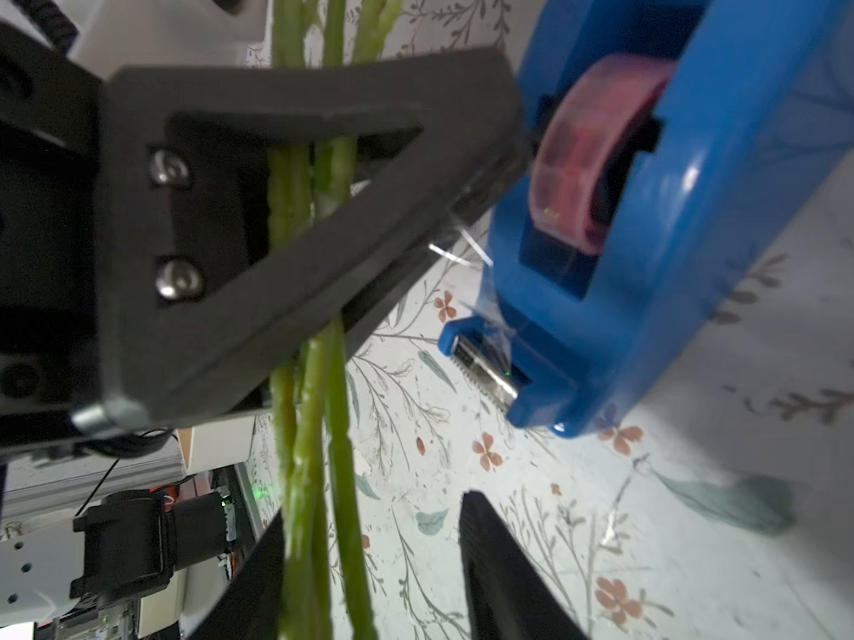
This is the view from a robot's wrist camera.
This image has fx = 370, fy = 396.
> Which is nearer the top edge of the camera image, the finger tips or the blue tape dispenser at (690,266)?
the blue tape dispenser at (690,266)
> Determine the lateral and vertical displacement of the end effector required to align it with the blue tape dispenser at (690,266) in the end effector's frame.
2.5 in right; 2.4 in up
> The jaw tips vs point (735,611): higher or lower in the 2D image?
higher
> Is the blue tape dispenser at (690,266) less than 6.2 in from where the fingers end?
yes
